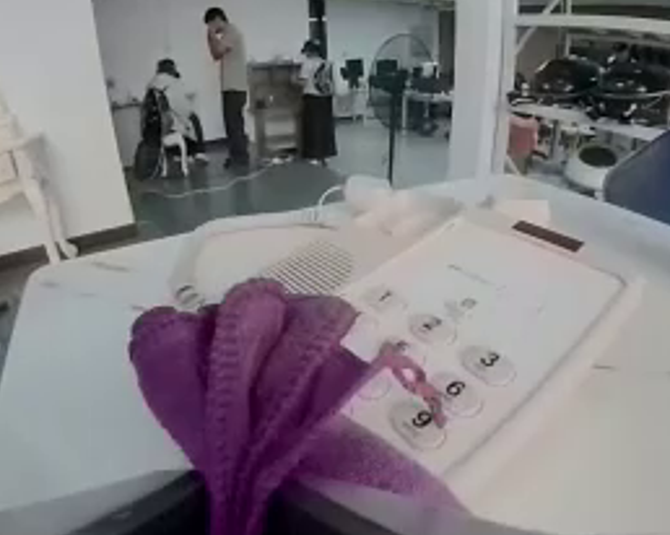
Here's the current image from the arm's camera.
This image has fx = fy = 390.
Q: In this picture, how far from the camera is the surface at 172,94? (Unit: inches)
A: 132.1 in
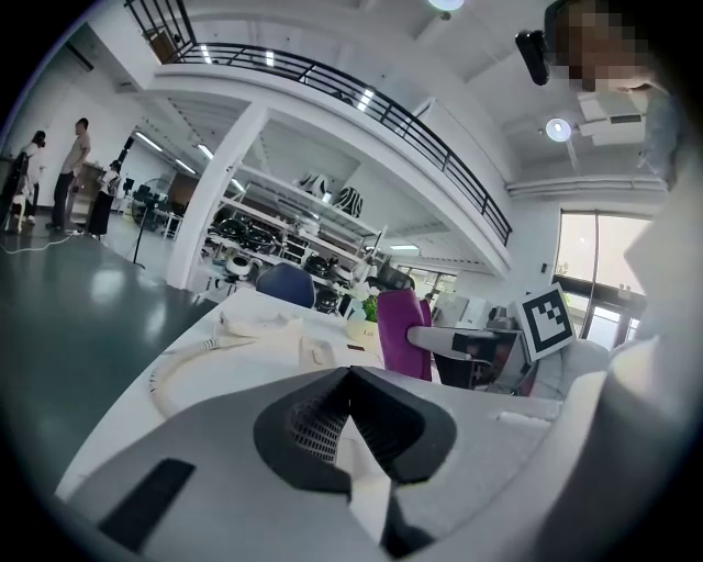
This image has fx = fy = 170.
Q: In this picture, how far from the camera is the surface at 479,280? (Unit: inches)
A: 132.6 in
